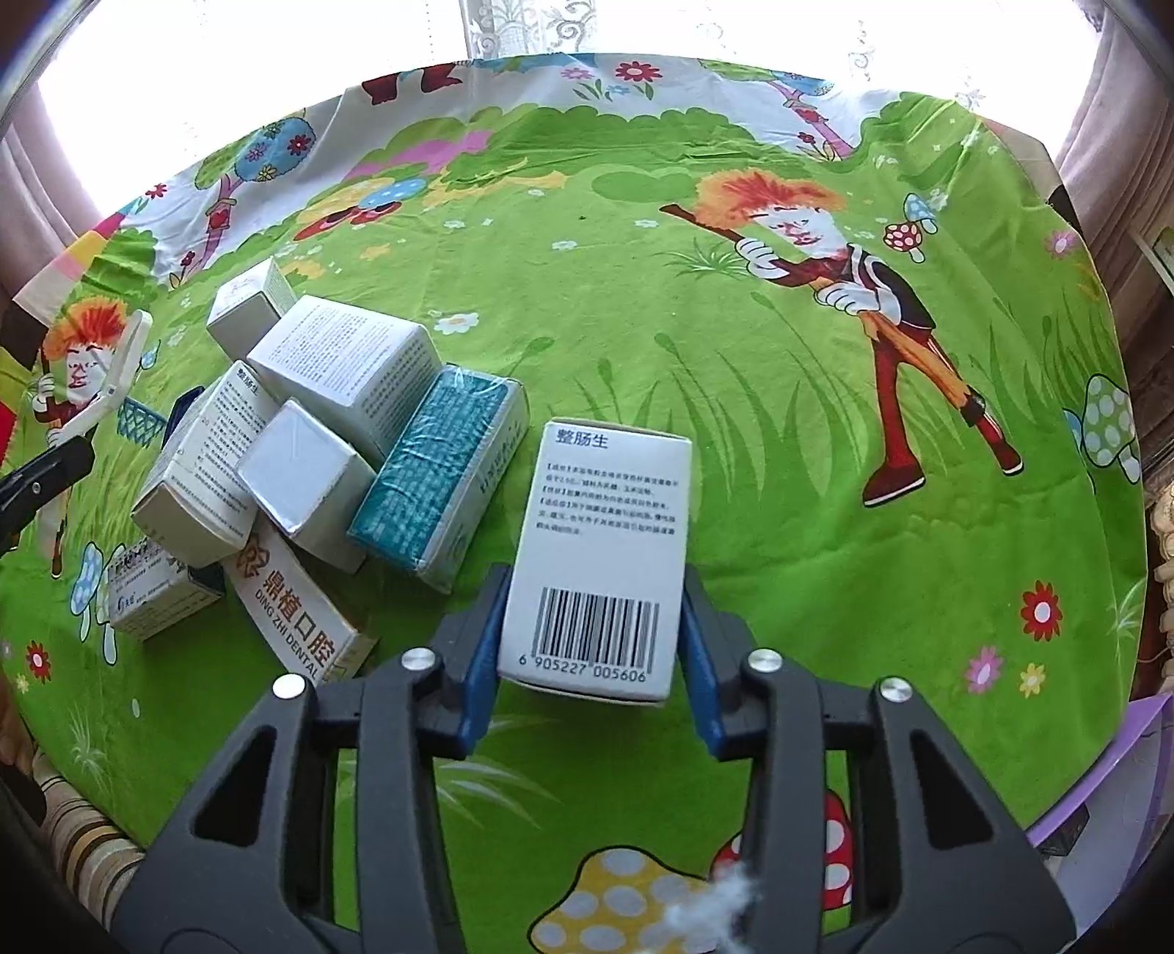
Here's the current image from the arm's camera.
Operator: how long is the barcode
Robot: Maybe 2.6 centimetres.
Operator: Give me the depth of the teal box at [434, 463].
Robot: 12.9 centimetres, roughly.
Operator: Please report the distance between the lens and the cartoon-printed green cloth.
Robot: About 17.4 centimetres.
Operator: Nearer to camera: the large white box at [345, 368], or the barcode?
Robot: The barcode is nearer the lens.
